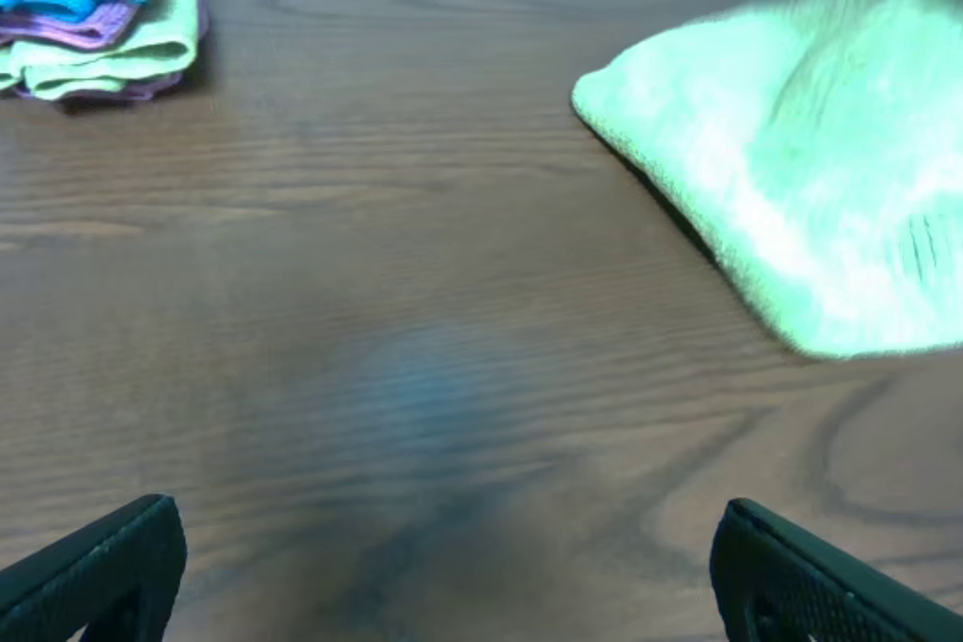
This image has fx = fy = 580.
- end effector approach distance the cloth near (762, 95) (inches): 12.3
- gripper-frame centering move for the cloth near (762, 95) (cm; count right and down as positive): 19.9, -4.2
